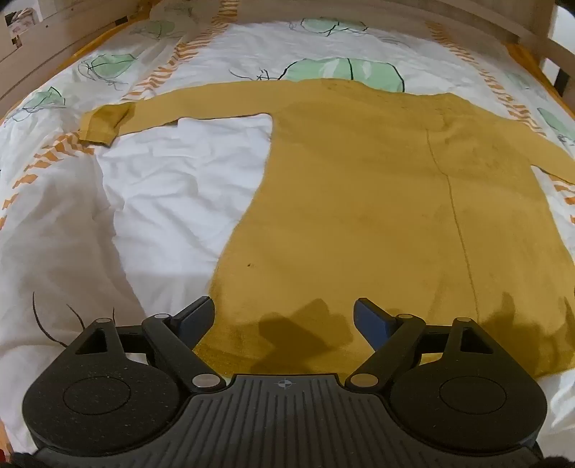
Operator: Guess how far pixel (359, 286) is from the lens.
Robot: 0.190 metres.
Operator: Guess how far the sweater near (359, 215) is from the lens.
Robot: 0.229 metres.
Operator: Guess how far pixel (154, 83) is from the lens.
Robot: 0.452 metres.
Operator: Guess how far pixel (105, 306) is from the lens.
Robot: 0.170 metres.
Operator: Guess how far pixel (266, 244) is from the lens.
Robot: 0.214 metres.
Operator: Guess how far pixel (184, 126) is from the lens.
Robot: 0.330 metres.
